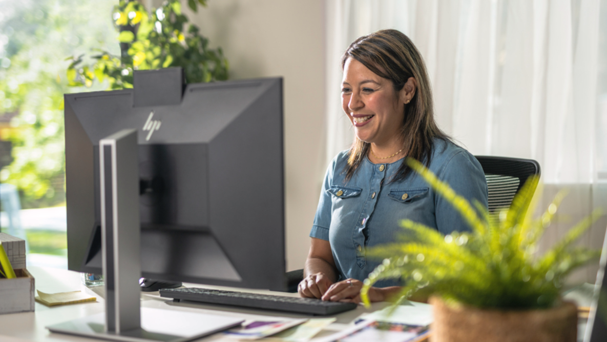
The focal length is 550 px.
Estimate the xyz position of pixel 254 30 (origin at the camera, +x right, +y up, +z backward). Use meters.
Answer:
(-0.28, 0.79, -3.09)

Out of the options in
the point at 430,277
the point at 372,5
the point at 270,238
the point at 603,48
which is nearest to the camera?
the point at 430,277

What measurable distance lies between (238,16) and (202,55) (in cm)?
38

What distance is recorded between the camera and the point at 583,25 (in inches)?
85.0

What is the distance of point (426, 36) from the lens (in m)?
2.54

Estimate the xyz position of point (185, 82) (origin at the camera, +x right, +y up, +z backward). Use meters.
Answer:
(-0.22, 0.17, -1.03)

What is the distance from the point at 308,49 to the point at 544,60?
46.8 inches

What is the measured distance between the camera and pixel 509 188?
5.57ft

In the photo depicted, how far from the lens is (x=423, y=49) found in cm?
254

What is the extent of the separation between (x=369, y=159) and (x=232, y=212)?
2.91 ft

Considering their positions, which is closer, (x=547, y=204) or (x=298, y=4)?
(x=547, y=204)

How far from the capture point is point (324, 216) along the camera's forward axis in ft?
5.81

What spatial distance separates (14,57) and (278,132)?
8.12 ft

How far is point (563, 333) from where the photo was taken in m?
0.62

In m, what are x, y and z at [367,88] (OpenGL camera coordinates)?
(0.20, 0.25, -1.68)

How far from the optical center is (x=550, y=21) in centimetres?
223

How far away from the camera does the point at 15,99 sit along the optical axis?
2838 millimetres

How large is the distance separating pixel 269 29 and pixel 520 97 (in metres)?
1.40

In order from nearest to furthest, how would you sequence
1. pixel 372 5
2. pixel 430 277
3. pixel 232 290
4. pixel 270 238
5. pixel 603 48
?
1. pixel 430 277
2. pixel 270 238
3. pixel 232 290
4. pixel 603 48
5. pixel 372 5

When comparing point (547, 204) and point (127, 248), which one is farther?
point (547, 204)

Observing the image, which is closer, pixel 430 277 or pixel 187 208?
pixel 430 277

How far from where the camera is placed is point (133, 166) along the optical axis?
3.17 ft

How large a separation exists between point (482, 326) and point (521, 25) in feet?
6.52
